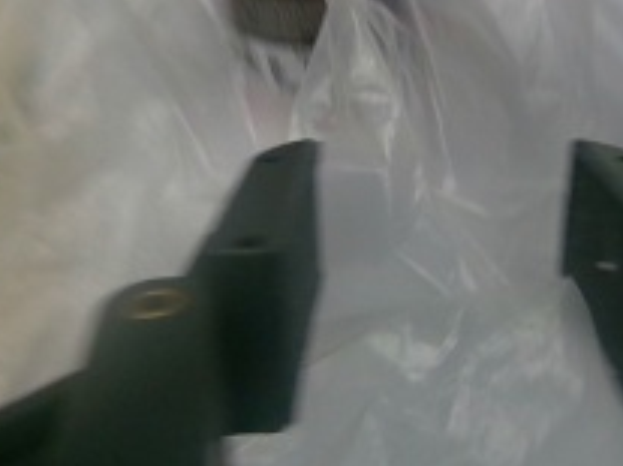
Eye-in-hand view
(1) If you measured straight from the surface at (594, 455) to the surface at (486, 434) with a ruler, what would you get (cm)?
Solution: 2.6 cm.
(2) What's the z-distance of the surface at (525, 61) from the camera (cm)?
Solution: 18.9 cm.
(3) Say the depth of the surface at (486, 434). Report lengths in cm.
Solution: 15.2 cm.
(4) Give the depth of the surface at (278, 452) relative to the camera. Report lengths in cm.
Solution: 15.6 cm.
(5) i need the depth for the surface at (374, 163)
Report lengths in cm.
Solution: 17.8 cm.
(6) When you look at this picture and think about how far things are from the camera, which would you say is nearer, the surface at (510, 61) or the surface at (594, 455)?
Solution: The surface at (594, 455).
